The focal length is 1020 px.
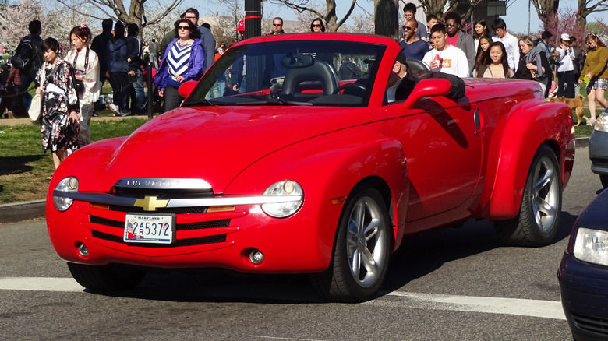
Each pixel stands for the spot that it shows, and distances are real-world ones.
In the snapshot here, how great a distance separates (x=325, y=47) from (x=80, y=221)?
2169 millimetres

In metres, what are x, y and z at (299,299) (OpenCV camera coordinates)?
(-0.03, 0.77, 6.08)

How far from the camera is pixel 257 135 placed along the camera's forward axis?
5.93 m

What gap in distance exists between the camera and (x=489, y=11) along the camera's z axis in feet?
153

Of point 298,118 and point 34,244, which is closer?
point 298,118

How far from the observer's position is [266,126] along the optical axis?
605 cm

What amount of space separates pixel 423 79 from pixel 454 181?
0.76 m

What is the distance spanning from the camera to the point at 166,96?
475 inches

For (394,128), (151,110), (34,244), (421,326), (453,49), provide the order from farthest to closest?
(151,110) → (453,49) → (34,244) → (394,128) → (421,326)

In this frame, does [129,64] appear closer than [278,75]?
No

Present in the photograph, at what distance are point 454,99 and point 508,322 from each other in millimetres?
2252

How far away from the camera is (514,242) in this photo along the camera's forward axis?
7.89 meters

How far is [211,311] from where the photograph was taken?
579cm

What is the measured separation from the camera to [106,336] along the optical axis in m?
5.25

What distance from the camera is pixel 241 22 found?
884 inches

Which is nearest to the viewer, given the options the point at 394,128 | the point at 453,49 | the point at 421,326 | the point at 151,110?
the point at 421,326

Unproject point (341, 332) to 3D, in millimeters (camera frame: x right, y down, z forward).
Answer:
(194, 831, 5254)

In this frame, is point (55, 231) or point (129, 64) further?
point (129, 64)

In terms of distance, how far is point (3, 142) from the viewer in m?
15.8

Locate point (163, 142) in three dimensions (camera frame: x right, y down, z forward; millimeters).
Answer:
(-820, -161, 5961)

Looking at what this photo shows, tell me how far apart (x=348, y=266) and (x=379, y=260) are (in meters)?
0.40

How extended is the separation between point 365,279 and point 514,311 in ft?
2.92

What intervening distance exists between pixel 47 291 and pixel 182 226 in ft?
4.75
